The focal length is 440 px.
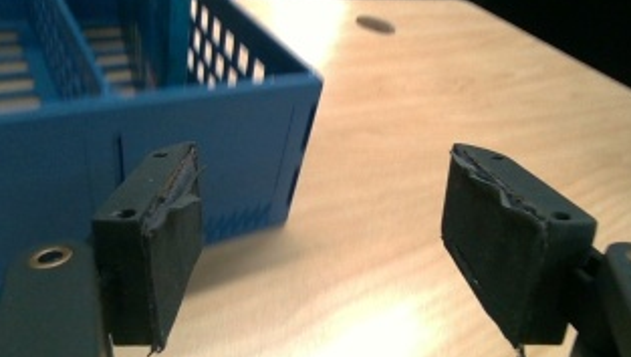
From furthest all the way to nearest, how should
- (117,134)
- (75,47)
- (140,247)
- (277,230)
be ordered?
(277,230)
(75,47)
(117,134)
(140,247)

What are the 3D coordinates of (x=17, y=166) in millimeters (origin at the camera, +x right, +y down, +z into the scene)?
(-94, -4, 133)

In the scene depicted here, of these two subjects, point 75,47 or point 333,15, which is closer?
point 75,47

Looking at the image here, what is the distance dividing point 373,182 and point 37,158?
0.197m

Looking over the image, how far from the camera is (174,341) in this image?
17.5 cm

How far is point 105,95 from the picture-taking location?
5.66 inches

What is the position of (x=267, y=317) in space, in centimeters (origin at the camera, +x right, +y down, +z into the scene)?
(-2.2, 6.2, 19.3)

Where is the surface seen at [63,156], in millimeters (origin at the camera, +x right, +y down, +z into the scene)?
(-83, -7, 140)

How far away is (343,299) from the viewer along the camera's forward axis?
0.211 m

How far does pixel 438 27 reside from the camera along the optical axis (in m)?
0.563

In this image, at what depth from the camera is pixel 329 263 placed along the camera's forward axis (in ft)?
0.742

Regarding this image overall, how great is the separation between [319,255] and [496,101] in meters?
0.286

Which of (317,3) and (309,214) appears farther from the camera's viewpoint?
(317,3)

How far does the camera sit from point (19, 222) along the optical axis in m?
0.146

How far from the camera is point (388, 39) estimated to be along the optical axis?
19.31 inches

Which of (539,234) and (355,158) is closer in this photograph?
(539,234)

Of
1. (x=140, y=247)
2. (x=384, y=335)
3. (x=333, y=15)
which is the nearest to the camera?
(x=140, y=247)

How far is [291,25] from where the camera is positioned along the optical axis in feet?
1.507

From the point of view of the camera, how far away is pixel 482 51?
1.736ft

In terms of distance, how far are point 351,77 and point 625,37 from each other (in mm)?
1089

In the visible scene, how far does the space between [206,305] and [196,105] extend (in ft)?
0.293

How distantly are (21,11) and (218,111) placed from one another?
0.885ft

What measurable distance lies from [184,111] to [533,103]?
15.51 inches
